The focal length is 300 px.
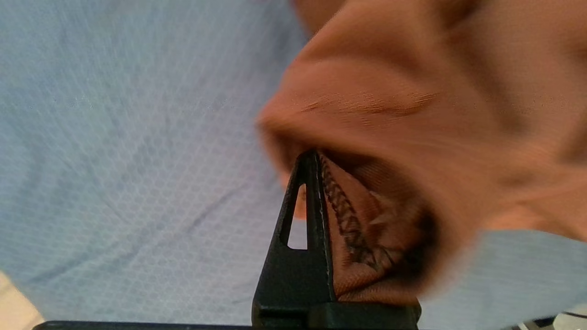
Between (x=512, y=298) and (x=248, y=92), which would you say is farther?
(x=512, y=298)

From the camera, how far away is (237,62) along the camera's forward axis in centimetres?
18.6

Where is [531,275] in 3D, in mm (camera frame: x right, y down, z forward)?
(191, 86, 237)

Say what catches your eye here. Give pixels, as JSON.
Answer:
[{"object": "cloth", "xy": [412, 114]}]

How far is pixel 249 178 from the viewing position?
0.208 meters

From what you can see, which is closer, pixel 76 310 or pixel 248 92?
pixel 248 92

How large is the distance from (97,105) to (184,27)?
7.6cm

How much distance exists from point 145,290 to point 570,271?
33.8 cm

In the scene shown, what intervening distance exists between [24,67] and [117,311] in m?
0.186

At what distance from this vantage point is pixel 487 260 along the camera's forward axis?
23.0 centimetres

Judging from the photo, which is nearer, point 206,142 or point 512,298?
point 206,142

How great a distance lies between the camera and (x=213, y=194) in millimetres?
210

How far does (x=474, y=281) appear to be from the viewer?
0.236m

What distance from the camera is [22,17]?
17.6 centimetres

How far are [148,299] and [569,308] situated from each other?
0.353m

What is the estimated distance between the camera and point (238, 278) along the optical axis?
23.0cm

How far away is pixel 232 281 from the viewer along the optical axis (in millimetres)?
231

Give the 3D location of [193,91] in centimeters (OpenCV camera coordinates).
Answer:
(-6.4, -4.9, 19.0)
